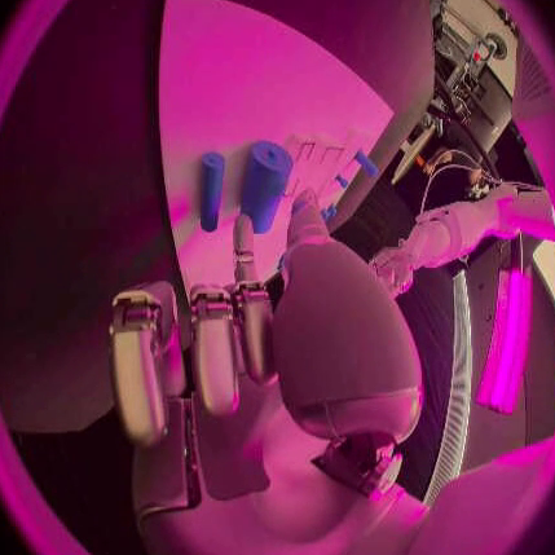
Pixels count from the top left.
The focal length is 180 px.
Find a thin blue peg. Give the pixel, then the depth in m.
=> (x=212, y=190), 0.10 metres
